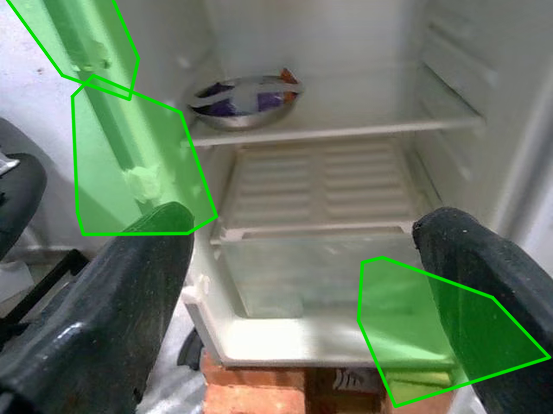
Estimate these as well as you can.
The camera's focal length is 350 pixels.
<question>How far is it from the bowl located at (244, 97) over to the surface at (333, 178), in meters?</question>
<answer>A string stretched from the bowl located at (244, 97) to the surface at (333, 178) would measure 0.226 meters.</answer>
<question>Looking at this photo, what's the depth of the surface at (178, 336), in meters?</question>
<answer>The range from the camera to the surface at (178, 336) is 0.955 meters.</answer>
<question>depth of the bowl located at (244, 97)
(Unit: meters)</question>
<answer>Along the camera's viewing axis, the bowl located at (244, 97) is 0.471 meters out.</answer>
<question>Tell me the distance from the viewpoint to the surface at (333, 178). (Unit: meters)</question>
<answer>Measured from the camera, the surface at (333, 178) is 0.612 meters away.</answer>
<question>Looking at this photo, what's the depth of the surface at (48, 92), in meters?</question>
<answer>The surface at (48, 92) sits 0.821 meters from the camera.</answer>
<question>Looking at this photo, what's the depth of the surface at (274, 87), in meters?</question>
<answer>The surface at (274, 87) sits 0.474 meters from the camera.</answer>
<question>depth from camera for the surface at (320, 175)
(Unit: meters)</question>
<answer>From the viewpoint of this photo, the surface at (320, 175) is 0.625 meters away.</answer>
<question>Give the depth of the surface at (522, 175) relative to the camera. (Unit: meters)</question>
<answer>From the viewpoint of this photo, the surface at (522, 175) is 0.357 meters away.</answer>
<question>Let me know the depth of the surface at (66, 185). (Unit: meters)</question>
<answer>The z-distance from the camera to the surface at (66, 185) is 0.986 meters.</answer>
